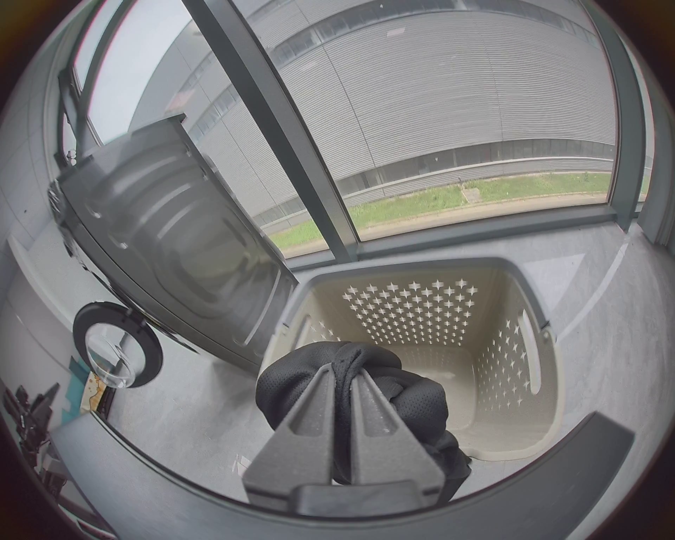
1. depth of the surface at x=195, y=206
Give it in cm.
The depth is 37.5cm.
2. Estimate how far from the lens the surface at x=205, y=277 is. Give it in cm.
Estimated at 38.6cm.
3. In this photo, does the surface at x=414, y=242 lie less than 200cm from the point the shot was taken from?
yes
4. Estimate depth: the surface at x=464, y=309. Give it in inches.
Roughly 12.1in from the viewpoint.
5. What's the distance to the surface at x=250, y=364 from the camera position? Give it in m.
Depth: 0.457m.
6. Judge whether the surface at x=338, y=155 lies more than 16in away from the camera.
yes
